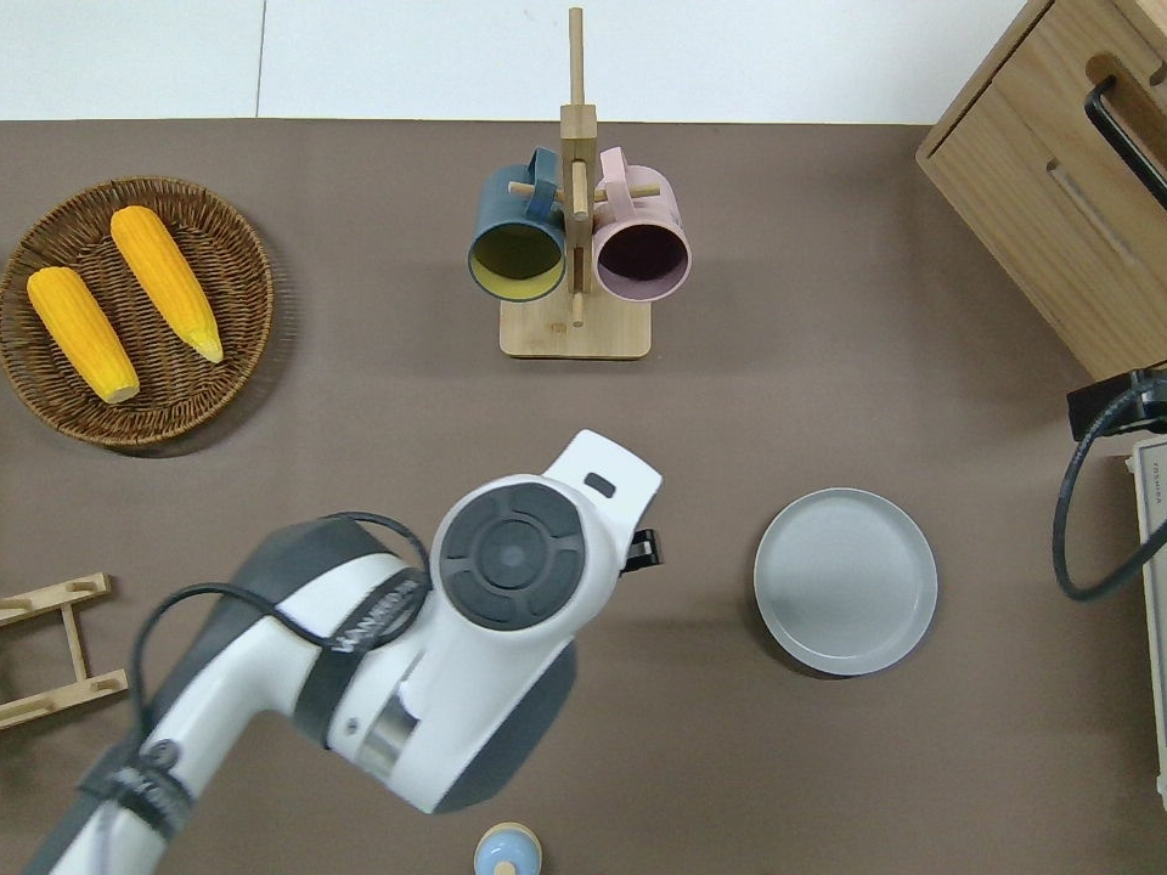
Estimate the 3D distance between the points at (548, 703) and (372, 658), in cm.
8.9
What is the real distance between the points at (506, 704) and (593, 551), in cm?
8.5
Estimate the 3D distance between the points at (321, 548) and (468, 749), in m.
0.125
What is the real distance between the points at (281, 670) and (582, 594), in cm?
15.4
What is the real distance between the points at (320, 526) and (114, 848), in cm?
16.3
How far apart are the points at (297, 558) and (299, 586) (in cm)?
1.5
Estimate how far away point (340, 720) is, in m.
0.411
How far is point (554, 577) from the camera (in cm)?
38.1
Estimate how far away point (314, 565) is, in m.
0.425
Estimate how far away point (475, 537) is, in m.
0.384
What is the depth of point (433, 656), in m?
0.392
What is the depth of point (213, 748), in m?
0.398
